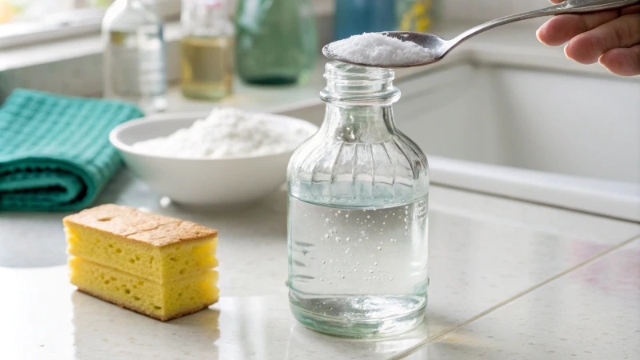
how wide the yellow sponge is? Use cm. approx. 5.2cm
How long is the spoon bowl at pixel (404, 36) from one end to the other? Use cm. approx. 6.6cm
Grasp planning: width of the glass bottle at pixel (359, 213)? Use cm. approx. 7.0cm
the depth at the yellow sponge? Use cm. approx. 68.7cm
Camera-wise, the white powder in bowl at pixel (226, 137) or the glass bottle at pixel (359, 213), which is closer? the glass bottle
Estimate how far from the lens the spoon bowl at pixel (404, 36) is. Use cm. approx. 69.7cm
